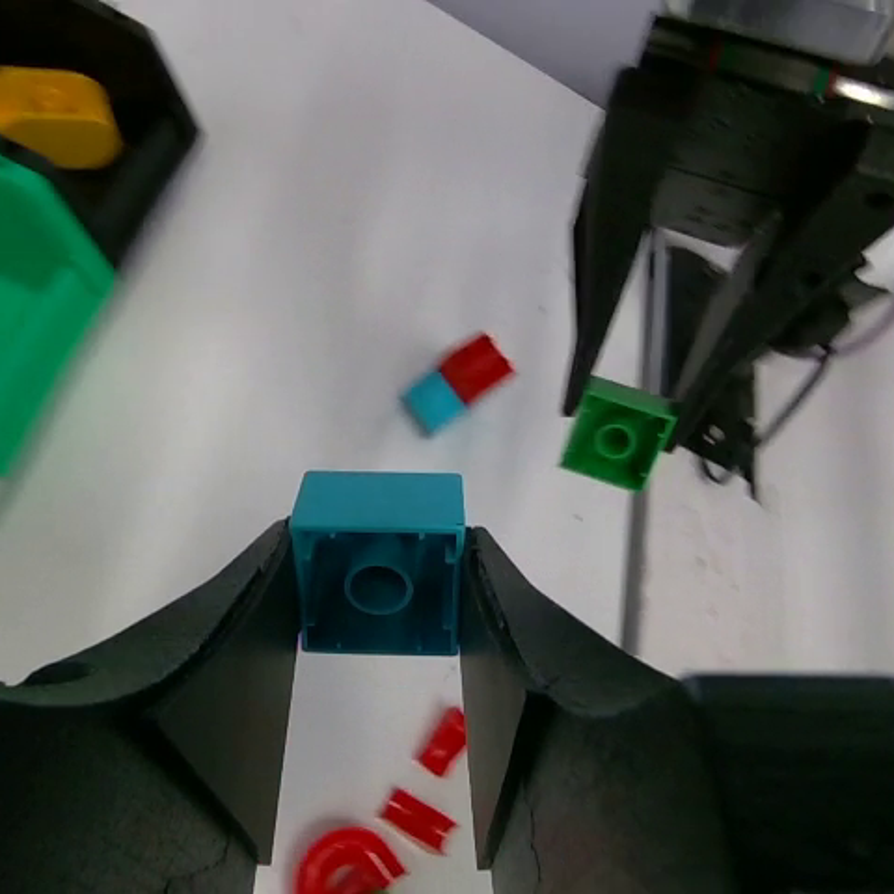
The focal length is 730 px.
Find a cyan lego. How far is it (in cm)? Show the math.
Pixel: (377, 535)
Edge pixels: (374, 652), (378, 473)
Size in the image = sqrt((378 - 374)^2 + (652 - 473)^2) = 179 px
True size ≈ 3.6 cm
Distance from the camera = focal length * true size / size in the image = 730 * 3.6 / 179 = 14.7 cm
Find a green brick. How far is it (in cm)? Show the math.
Pixel: (624, 423)
Edge pixels: (603, 479), (635, 390)
Size in the image = sqrt((635 - 603)^2 + (479 - 390)^2) = 95 px
True size ≈ 3.4 cm
Distance from the camera = focal length * true size / size in the image = 730 * 3.4 / 95 = 26.1 cm
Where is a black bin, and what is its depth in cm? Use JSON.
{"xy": [79, 36], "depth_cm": 38.9}
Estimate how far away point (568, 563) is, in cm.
46.2
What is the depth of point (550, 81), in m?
0.663
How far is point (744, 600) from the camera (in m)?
0.511
